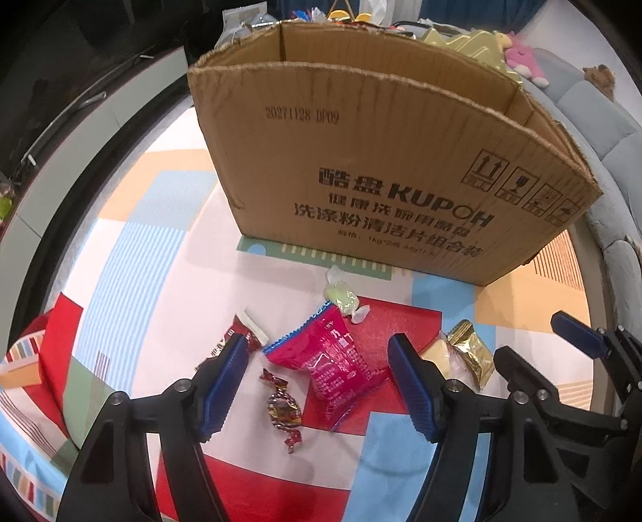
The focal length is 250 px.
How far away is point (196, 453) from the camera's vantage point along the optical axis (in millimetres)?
47

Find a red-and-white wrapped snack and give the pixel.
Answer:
(245, 333)

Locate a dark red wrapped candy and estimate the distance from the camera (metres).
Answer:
[283, 410], 0.140 metres

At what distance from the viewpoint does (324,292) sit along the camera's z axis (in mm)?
185

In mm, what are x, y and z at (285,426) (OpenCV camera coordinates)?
(-21, 99, 136)

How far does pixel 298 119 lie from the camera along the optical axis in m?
0.09

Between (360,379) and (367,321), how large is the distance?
0.05 meters

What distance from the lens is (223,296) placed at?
0.619 feet

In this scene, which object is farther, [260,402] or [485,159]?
[260,402]

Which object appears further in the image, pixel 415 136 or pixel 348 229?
pixel 348 229

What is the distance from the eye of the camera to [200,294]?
18.9cm

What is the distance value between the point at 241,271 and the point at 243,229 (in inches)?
1.37

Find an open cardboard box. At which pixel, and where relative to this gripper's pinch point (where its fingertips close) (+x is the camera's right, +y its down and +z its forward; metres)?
(361, 169), offset (0.022, -0.086, -0.018)

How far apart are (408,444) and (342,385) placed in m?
0.08

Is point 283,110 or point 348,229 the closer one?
point 283,110

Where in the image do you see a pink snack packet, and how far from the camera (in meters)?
(341, 361), 0.140 meters

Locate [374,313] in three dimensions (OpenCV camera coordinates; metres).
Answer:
(0.043, 0.032, 0.186)

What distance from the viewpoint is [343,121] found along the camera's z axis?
0.293 ft

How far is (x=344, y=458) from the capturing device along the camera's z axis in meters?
0.14

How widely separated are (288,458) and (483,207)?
0.20m

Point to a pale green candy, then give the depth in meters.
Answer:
(341, 297), 0.180 meters

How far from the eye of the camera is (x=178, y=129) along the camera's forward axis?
30.0 cm

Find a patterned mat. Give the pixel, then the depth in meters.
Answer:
(161, 281), 0.192 meters
